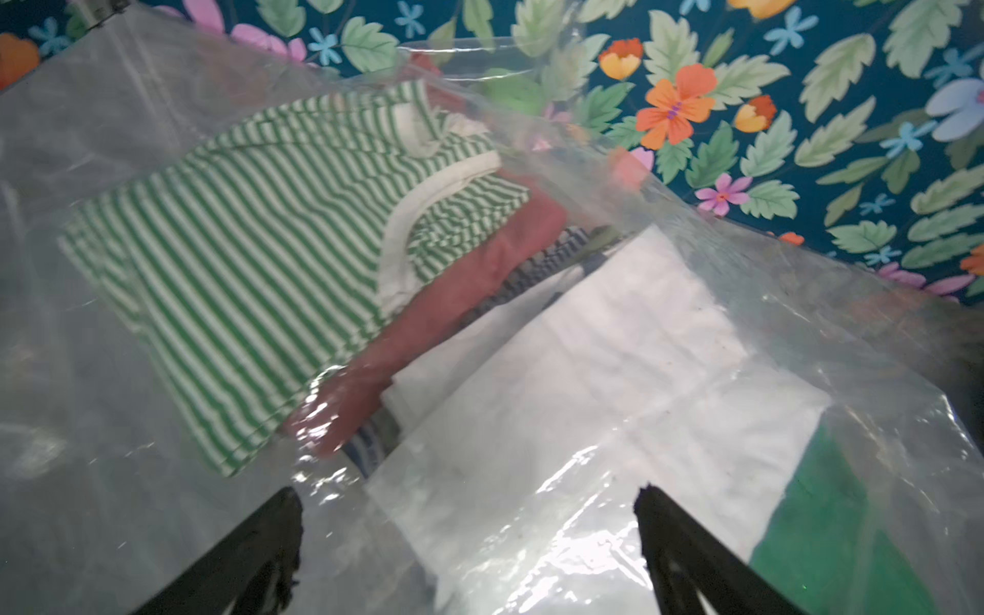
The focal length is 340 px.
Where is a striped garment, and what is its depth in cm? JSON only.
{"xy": [258, 254], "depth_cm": 20.4}
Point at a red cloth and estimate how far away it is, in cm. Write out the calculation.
Location: (473, 278)
Edges: (313, 448), (545, 193)
Size in pixels = √((545 - 313)² + (448 - 193)²) = 345 px
True size ≈ 22.9 cm
Distance = focal length · true size / size in pixels = 340 · 22.9 / 345 = 22.6 cm
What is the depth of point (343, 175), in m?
0.242
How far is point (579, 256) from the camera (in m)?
0.240
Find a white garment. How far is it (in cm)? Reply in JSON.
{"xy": [627, 393], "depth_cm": 19.5}
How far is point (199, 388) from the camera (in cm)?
18.2
